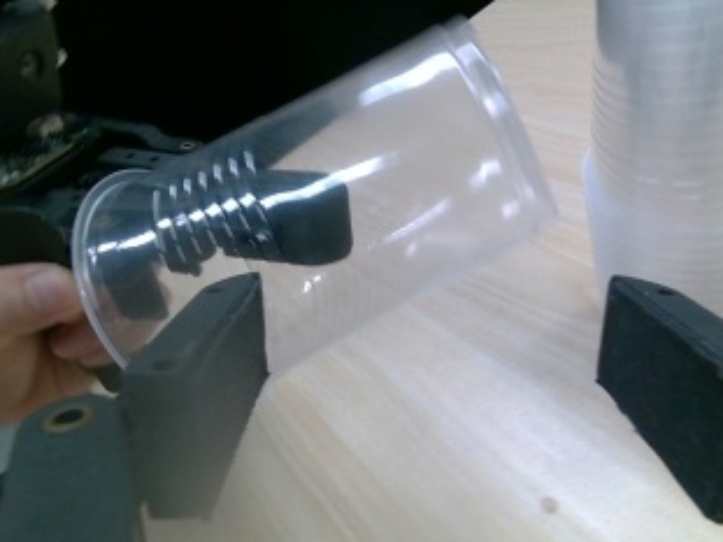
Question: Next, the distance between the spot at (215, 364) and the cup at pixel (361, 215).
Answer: 0.074 m.

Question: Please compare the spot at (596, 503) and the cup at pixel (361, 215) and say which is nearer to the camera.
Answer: The cup at pixel (361, 215).

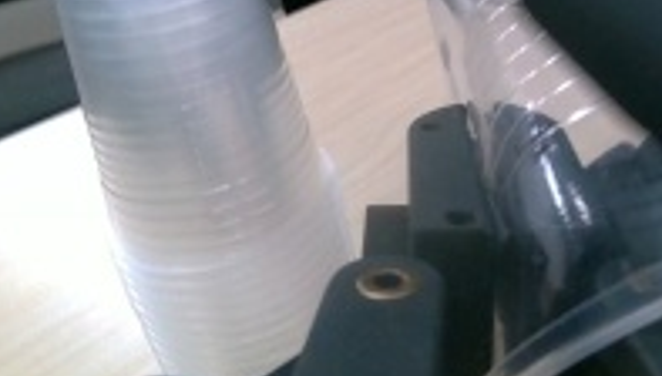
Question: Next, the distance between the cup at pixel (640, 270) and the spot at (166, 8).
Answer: 0.144 m.

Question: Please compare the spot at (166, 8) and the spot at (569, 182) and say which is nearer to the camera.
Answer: The spot at (569, 182).

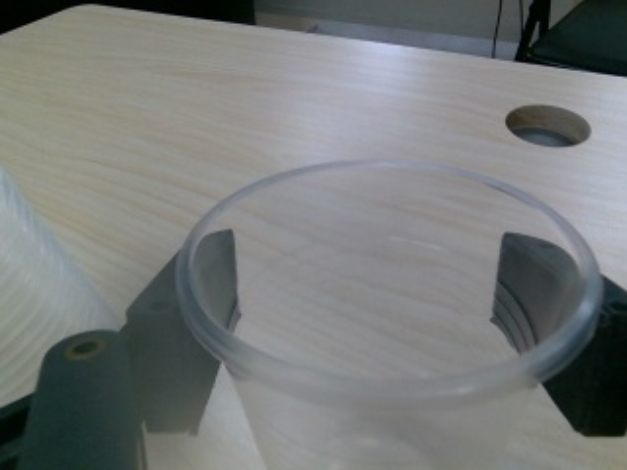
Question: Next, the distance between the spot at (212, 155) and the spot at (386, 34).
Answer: 1.472 m.

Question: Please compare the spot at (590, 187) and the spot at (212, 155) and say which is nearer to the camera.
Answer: The spot at (590, 187).

